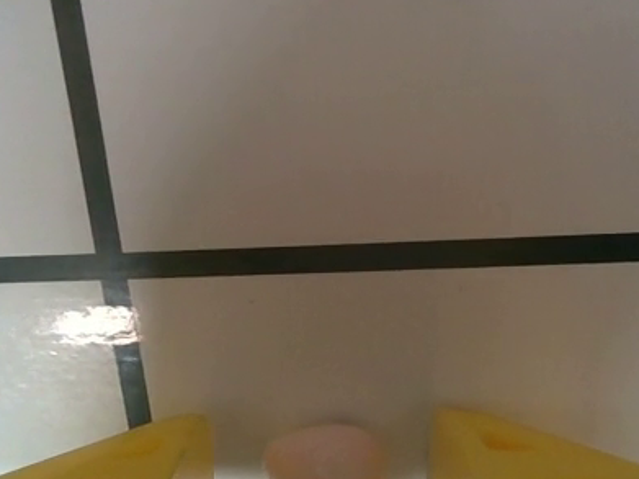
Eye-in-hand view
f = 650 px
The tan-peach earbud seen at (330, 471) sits 0.004 meters from the gripper's fingertips.
